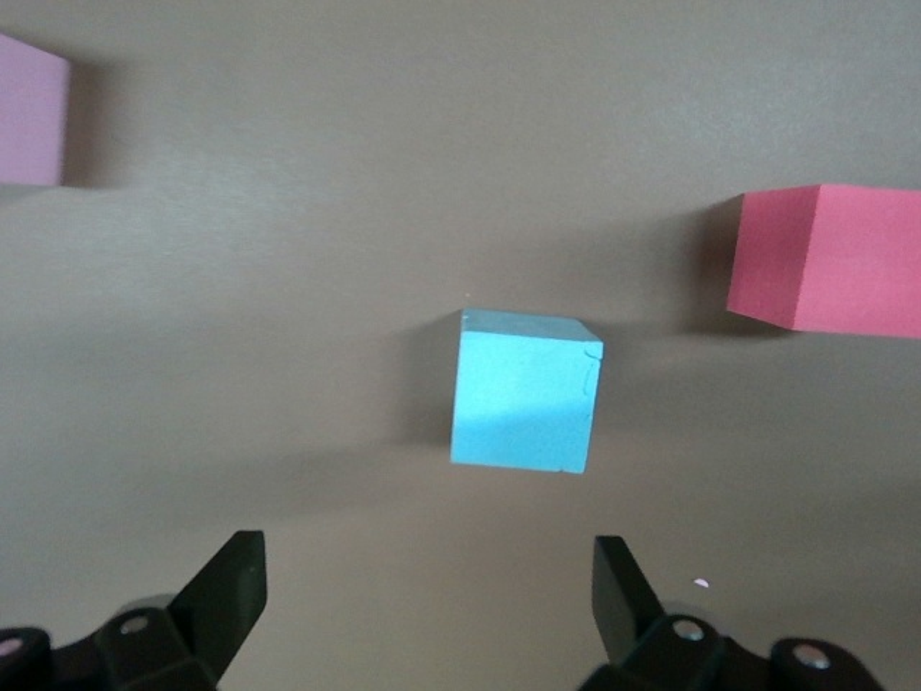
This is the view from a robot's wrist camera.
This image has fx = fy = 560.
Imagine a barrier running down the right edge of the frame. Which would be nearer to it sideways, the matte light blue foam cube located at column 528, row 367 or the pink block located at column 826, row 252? the pink block
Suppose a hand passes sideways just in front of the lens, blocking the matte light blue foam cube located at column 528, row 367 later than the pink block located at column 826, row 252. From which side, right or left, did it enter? right
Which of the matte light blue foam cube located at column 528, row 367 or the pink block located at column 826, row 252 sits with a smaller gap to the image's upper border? the pink block
